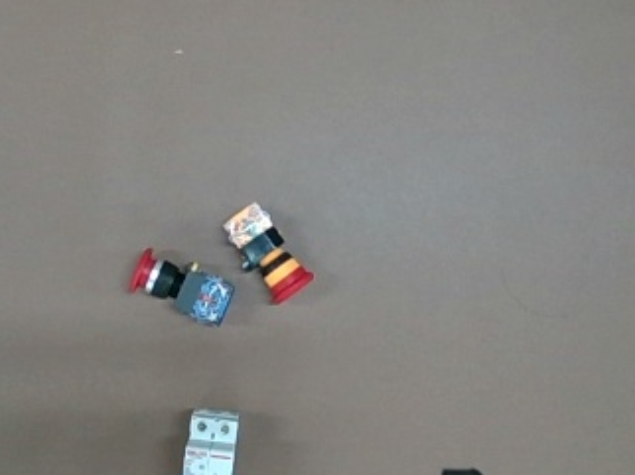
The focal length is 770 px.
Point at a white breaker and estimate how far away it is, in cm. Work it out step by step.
Position in the image: (211, 430)
Edges: (183, 463), (230, 468)
Apparent size = √((230 - 183)² + (468 - 463)²) = 47 px
Physical size ≈ 3.4 cm
Distance from the camera = focal length · physical size / apparent size = 770 · 3.4 / 47 = 55.7 cm
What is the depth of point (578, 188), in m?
0.621
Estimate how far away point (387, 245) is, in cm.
61.9
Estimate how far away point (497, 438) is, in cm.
61.1
